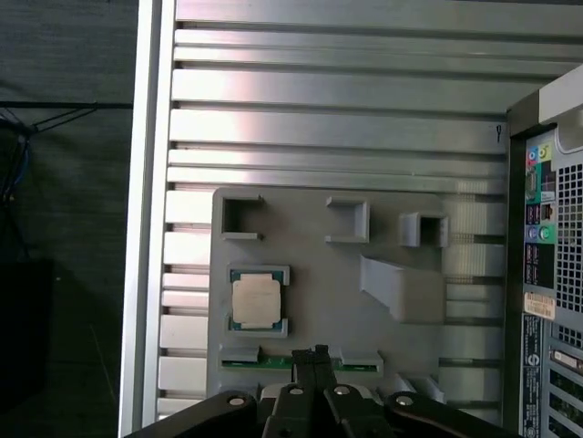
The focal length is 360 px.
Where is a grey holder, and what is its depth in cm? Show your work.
Position in the image: (412, 292)
Endpoints: (396, 319), (406, 267)
Size in the image = √((406 - 396)² + (319 - 267)²) = 53 px
Physical size ≈ 3.0 cm
Depth = focal length · physical size / size in the image = 360 · 3.0 / 53 = 20.4 cm
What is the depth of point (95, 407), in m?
1.177
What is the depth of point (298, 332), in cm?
33.8
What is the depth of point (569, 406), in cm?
29.6
